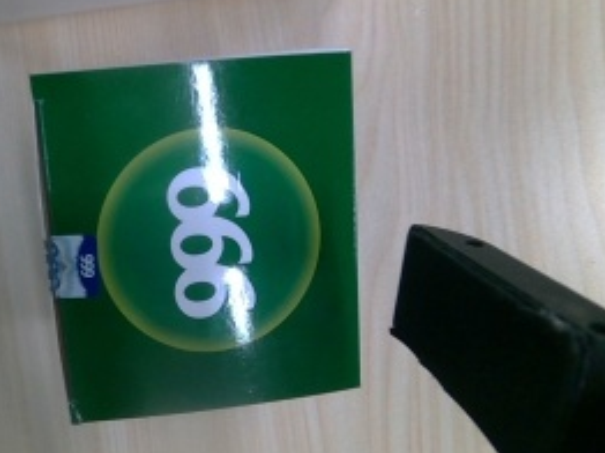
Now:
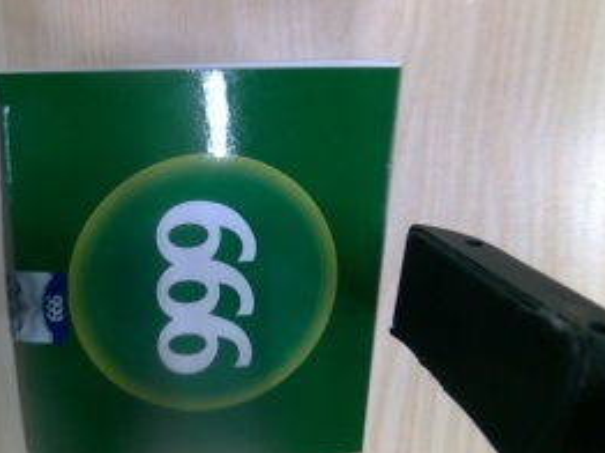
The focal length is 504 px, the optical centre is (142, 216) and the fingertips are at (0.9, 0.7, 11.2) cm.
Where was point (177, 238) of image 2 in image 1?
[184, 199]
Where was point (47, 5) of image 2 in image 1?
[59, 40]
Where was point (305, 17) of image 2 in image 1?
[279, 35]
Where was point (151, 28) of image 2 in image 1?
[147, 53]
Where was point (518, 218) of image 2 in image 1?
[488, 198]
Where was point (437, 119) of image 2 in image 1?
[403, 114]
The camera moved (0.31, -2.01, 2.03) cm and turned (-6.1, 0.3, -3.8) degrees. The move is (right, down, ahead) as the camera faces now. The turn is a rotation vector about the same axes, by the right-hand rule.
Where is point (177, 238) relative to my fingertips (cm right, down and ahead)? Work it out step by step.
Match in image 1: (184, 199)
Lens distortion: small
Corrected for the turn = (184, 199) rotated by (6.1, -0.3, 3.8) degrees = (185, 148)
Shift in y = 148 − 238 = -90 px
Pixels from centre = 148 − 216 = -68 px
Depth = (focal length × move down − pixels from centre × move ahead) / shift = (504 × (-2.01) − (-68) × 2.03) / (-90) = (-1013.04 − (-138.04)) / (-90) = -875 / (-90) = 9.7 cm
Right of the camera = (x − centre x) × depth / focal length = (177 − 142) × 9.7 / 504 = 0.7 cm
Down from the camera = (y − centre y) × depth / focal length = (238 − 216) × 9.7 / 504 = 0.4 cm
From the fingertips = (right, down, depth) − fingertips = (0.7, 0.4, 9.7) − (0.9, 0.7, 11.2) = (-0.2, -0.3, -1.5) cm
Would the fingertips close on that exact spot? yes
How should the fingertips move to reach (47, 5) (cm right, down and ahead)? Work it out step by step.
Match in image 1: (59, 40)
Lens distortion: small
Corrected for the turn = (59, 40) rotated by (6.1, -0.3, 3.8) degrees = (67, -28)
Shift in y = -28 − 5 = -33 px
Pixels from centre = -28 − 216 = -244 px
Depth = (focal length × move down − pixels from centre × move ahead) / shift = (504 × (-2.01) − (-244) × 2.03) / (-33) = (-1013.04 − (-495.32)) / (-33) = -517.72 / (-33) = 15.7 cm
Right of the camera = (x − centre x) × depth / focal length = (47 − 142) × 15.7 / 504 = -3.0 cm
Down from the camera = (y − centre y) × depth / focal length = (5 − 216) × 15.7 / 504 = -6.6 cm
From the fingertips = (right, down, depth) − fingertips = (-3.0, -6.6, 15.7) − (0.9, 0.7, 11.2) = (-3.9, -7.3, 4.5) cm
Would the fingertips close on that exact spot? no
